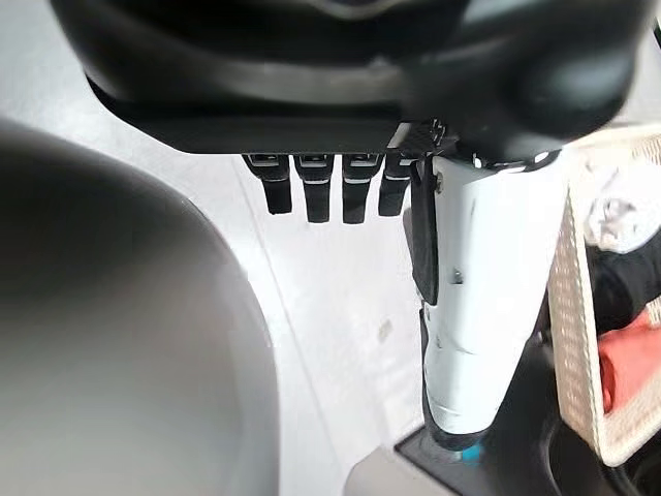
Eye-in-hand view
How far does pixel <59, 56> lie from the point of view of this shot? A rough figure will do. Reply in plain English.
Pixel <59, 56> sits about 373mm away.
